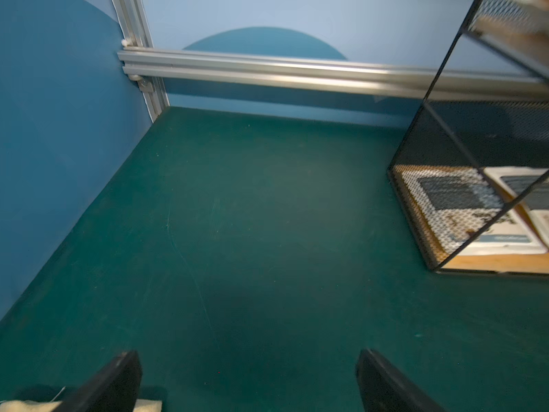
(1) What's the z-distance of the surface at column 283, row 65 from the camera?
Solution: Approximately 36.2 cm.
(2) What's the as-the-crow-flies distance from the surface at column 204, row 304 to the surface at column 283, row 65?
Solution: Approximately 33.5 cm.
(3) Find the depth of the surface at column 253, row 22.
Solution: Approximately 37.2 cm.
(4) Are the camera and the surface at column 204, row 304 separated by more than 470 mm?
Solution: Nope.
